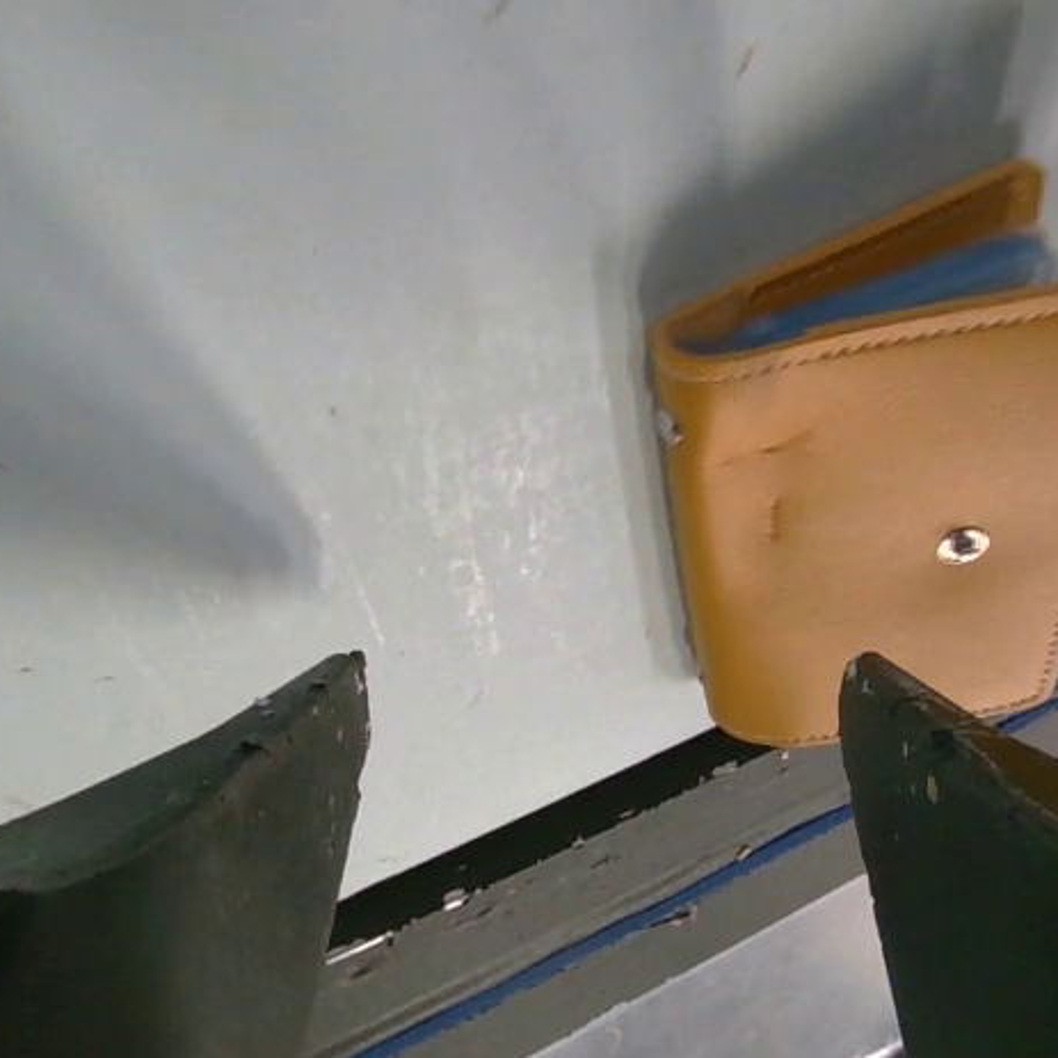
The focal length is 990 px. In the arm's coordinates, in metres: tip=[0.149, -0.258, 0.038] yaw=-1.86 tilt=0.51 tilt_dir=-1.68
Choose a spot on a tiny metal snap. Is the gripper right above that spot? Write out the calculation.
Tiny metal snap: pixel (965, 542)
Where the gripper would land: (518, 552)
Offset right in the picture ≈ 0.072 m
Offset up in the picture ≈ -0.005 m
Picture right, in the arm's axes = (cos(yaw), sin(yaw)) = (cos(-1.86), sin(-1.86)) = (-0.285, -0.958)
Picture up, in the arm's axes = (-sin(yaw), cos(yaw)) = (0.958, -0.285)
Move = offset right · picture right + offset up · picture up = 0.072 · (-0.285, -0.958) + (-0.005) · (0.958, -0.285) = (-0.025, -0.068) m
Goal = tip + move = (0.149, -0.258) + (-0.025, -0.068) = (0.124, -0.326) m
Distance to move = √((-0.025)² + (-0.068)²) = 0.072 m
Lined up (within 0.02 m)? 0.072 ≥ 0.02, so no
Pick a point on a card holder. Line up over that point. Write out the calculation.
Card holder: pixel (899, 444)
Where the gripper would land: (518, 552)
Offset right in the picture ≈ 0.057 m
Offset up in the picture ≈ 0.019 m
Picture right, in the arm's axes = (cos(yaw), sin(yaw)) = (cos(-1.86), sin(-1.86)) = (-0.285, -0.958)
Picture up, in the arm's axes = (-sin(yaw), cos(yaw)) = (0.958, -0.285)
Move = offset right · picture right + offset up · picture up = 0.057 · (-0.285, -0.958) + 0.019 · (0.958, -0.285) = (0.002, -0.060) m
Goal = tip + move = (0.149, -0.258) + (0.002, -0.060) = (0.151, -0.318) m
Distance to move = √(0.002² + (-0.060)²) = 0.060 m
Already lined up (within 0.02 m)? 0.060 ≥ 0.02, so no
